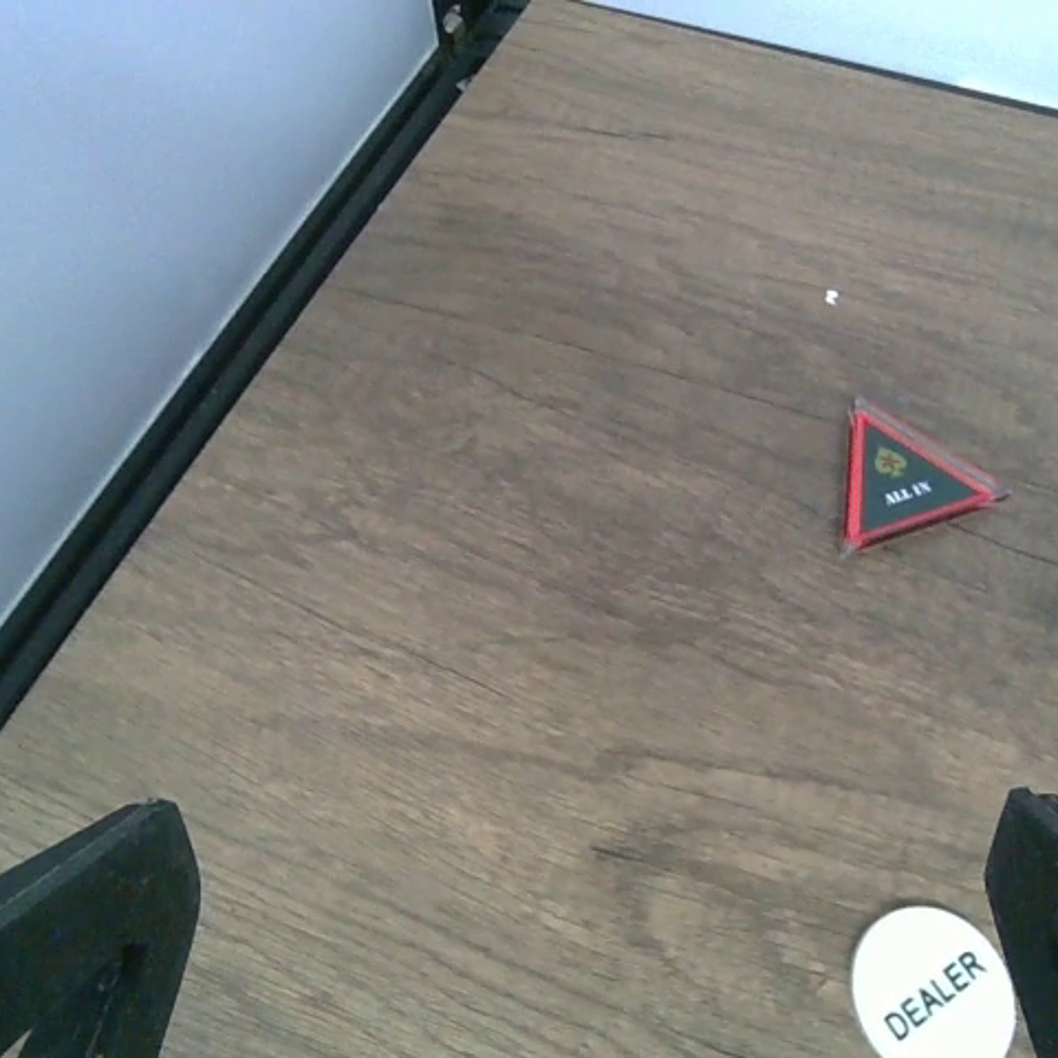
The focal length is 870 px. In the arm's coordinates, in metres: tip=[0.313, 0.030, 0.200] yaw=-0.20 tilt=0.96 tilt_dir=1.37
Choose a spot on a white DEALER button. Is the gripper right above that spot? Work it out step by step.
White DEALER button: at (942, 988)
Where the gripper would land: (596, 964)
Gap right in the picture ≈ 0.102 m
Gap up in the picture ≈ -0.008 m
Picture right, in the arm's axes = (cos(yaw), sin(yaw)) = (cos(-0.20), sin(-0.20)) = (0.980, -0.199)
Picture up, in the arm's axes = (-sin(yaw), cos(yaw)) = (0.199, 0.980)
Move = gap right * picture right + gap up * picture up = 0.102 * (0.980, -0.199) + (-0.008) * (0.199, 0.980) = (0.098, -0.028) m
Goal = tip + move = (0.313, 0.030) + (0.098, -0.028) = (0.411, 0.002) m
Length of the move = sqrt(0.098^2 + (-0.028)^2) = 0.102 m
Lined up (within 0.02 m)? 0.102 >= 0.02, so no
